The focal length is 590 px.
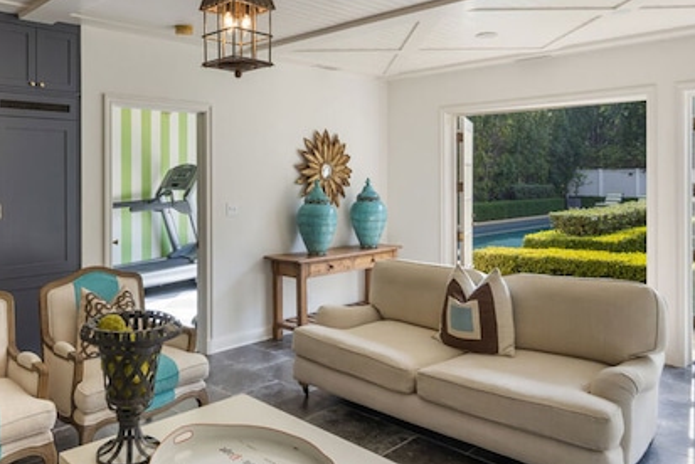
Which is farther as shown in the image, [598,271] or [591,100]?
[598,271]

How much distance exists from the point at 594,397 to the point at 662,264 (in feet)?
8.98

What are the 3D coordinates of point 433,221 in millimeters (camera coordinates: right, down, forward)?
(905, -106, 6501)

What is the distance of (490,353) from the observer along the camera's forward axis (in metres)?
3.51

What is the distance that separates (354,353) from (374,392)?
0.26m

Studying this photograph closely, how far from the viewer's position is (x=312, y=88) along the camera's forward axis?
236 inches

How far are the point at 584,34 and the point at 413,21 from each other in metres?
1.50

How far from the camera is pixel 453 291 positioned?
3.70 metres

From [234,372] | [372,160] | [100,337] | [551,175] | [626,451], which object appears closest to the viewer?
[100,337]

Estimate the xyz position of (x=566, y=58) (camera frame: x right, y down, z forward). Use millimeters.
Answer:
(1921, -1532, 5569)

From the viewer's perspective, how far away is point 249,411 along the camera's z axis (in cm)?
254

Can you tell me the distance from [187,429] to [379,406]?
1635mm

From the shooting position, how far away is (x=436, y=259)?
255 inches

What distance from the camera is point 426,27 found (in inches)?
178

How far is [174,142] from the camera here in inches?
335

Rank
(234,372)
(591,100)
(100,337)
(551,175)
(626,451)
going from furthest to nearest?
(551,175), (591,100), (234,372), (626,451), (100,337)

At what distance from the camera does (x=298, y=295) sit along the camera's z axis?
17.2 feet

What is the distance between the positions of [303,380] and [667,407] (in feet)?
7.85

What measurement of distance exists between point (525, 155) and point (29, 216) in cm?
866

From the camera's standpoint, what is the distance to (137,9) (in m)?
3.94

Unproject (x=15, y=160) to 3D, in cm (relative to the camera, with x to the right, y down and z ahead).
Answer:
(-223, -48, 385)

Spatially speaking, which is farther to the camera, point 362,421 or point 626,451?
point 362,421
